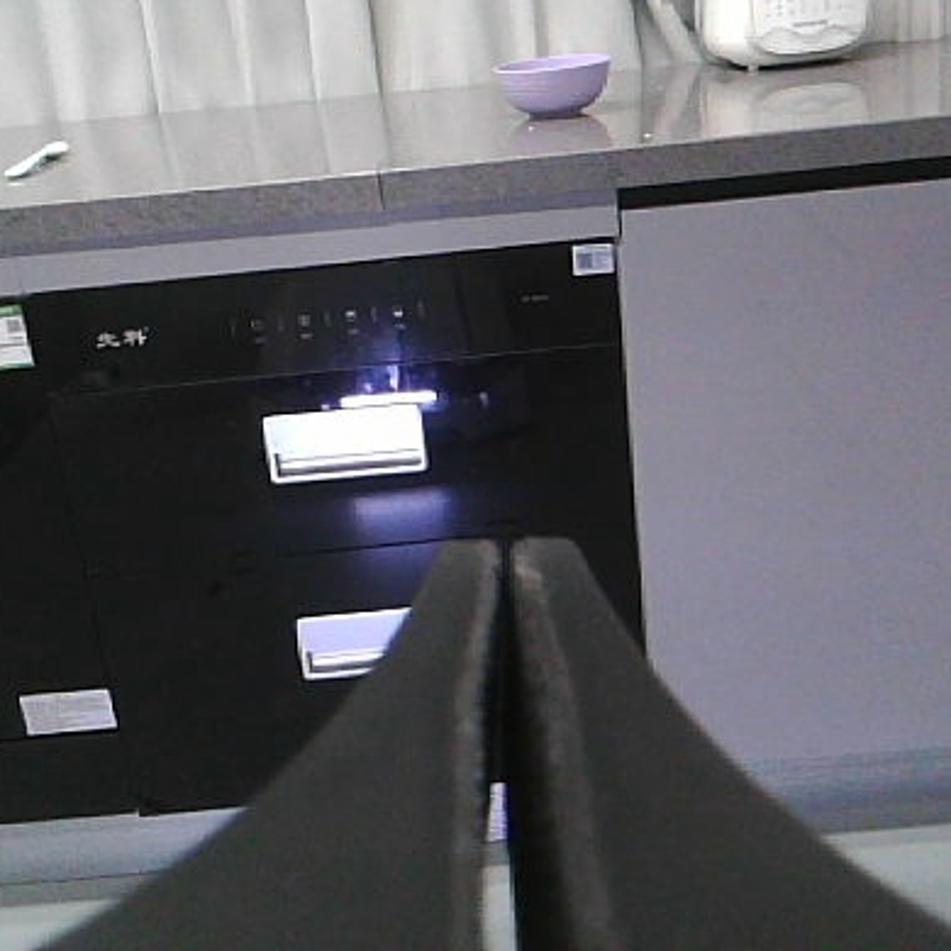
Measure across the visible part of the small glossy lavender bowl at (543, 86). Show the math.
Actual size ≈ 11.7 cm
Edge pixels: (501, 86), (605, 86)
Apparent size = 605 - 501 = 104 px
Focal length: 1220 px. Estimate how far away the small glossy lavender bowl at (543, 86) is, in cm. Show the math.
Distance = focal length × actual size / apparent size = 1220 × 11.7 / 104 = 137.2 cm
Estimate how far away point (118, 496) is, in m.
1.290
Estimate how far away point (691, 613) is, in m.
1.344
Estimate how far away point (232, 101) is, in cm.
181.1
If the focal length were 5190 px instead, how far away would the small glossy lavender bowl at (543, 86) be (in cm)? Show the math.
Distance = focal length × actual size / apparent size = 5190 × 11.7 / 104 = 583.9 cm
